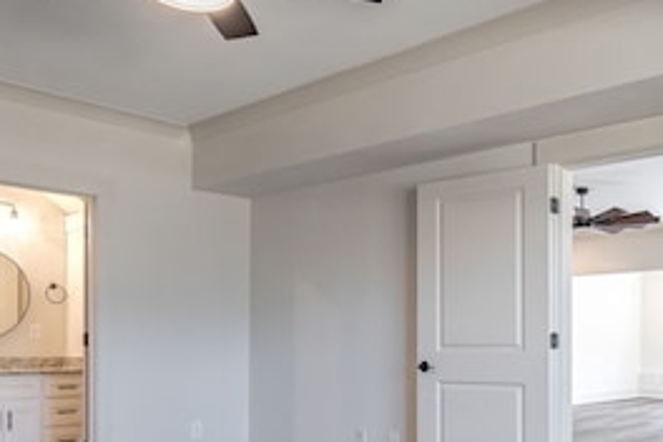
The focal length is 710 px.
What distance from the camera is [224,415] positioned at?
5.68 metres

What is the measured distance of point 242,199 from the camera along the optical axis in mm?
6054

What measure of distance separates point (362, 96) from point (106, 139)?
6.76 ft

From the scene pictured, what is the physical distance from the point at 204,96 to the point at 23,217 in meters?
3.12

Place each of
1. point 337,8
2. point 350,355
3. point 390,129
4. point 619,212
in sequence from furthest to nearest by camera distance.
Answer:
1. point 619,212
2. point 350,355
3. point 390,129
4. point 337,8

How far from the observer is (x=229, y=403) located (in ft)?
18.8

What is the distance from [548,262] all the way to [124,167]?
3173 mm

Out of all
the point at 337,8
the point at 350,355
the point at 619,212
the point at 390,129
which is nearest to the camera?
the point at 337,8

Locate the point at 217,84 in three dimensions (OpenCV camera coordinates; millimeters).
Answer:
(-621, -765, 4560)

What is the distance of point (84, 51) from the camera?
4169mm

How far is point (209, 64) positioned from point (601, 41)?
2.12 meters

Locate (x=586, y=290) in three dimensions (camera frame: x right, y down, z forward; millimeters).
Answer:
(4339, 1151, 11516)

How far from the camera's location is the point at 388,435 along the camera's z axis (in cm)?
465

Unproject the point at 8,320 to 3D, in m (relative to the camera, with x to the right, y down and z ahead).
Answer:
(-2.78, 0.94, 6.86)

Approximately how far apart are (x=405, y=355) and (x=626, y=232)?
5297 millimetres

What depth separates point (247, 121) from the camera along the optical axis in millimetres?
5213

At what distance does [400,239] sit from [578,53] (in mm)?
1908

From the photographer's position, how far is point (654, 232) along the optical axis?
8.45 metres

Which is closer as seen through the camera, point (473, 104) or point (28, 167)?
point (473, 104)

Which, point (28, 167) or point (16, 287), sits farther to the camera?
point (16, 287)

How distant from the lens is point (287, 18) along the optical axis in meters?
3.58

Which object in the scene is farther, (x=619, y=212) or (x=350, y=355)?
(x=619, y=212)

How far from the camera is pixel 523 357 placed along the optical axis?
12.6 feet
